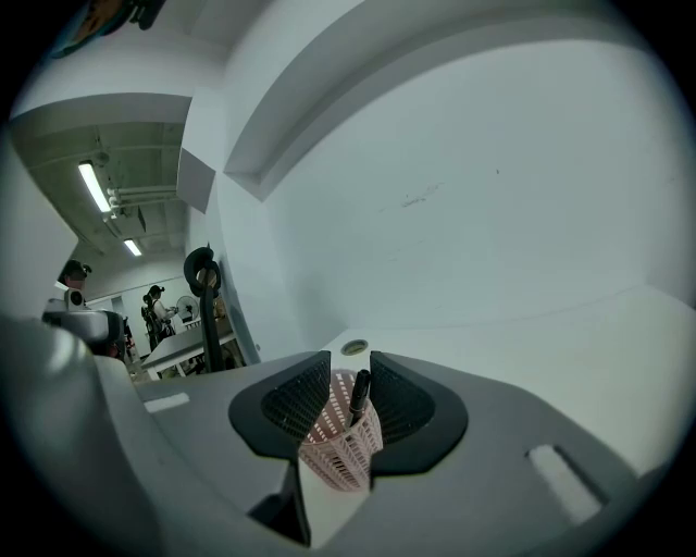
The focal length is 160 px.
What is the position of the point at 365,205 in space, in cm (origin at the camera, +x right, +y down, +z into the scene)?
(4.1, -16.7, 38.6)

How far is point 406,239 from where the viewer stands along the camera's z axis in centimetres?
34.8

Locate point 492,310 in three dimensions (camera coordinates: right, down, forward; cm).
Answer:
(29.1, 7.7, 26.8)

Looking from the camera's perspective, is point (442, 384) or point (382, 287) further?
point (382, 287)

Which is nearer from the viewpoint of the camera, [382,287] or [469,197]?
[469,197]

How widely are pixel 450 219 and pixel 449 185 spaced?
0.07 meters

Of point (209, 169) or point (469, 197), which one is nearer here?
point (469, 197)

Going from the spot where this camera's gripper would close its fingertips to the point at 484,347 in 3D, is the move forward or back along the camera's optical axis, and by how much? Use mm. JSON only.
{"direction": "forward", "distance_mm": 128}

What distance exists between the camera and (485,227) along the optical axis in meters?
0.25

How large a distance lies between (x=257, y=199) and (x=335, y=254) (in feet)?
1.64

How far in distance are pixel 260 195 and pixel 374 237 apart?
605mm

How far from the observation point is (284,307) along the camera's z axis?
2.193ft

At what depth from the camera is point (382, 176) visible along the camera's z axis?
34.4 cm

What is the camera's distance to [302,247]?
56.0cm

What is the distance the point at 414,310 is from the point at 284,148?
0.71 metres

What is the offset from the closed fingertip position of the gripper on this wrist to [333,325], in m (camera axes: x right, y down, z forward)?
(-0.049, 0.131, 0.446)

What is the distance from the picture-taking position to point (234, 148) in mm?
441

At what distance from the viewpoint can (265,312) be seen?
23.69 inches

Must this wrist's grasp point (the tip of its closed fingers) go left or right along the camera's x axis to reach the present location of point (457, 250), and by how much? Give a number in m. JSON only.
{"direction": "right", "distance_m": 0.221}

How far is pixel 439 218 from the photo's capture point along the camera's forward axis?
0.973 feet

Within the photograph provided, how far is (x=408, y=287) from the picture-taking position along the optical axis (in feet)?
1.21

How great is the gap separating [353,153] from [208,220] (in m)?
0.83

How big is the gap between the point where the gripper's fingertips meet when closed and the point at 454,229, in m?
0.31

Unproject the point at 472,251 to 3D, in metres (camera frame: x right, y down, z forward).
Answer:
(0.238, -0.041, 0.273)

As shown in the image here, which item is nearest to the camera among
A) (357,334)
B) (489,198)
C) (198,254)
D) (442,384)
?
(442,384)

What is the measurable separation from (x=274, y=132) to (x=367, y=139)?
37.3 centimetres

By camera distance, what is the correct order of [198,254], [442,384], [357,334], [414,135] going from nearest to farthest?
[442,384] < [414,135] < [357,334] < [198,254]
